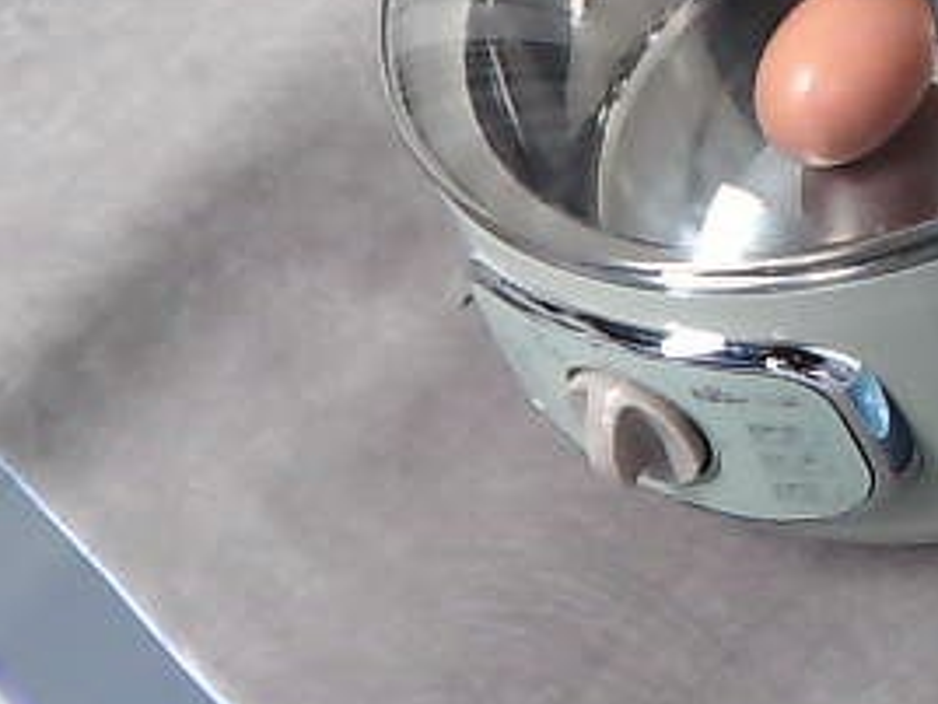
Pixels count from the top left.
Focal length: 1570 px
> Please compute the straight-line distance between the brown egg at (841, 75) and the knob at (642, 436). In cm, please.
11.6 centimetres
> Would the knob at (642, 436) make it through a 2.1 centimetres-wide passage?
no
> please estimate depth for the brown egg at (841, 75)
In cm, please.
41.7 centimetres
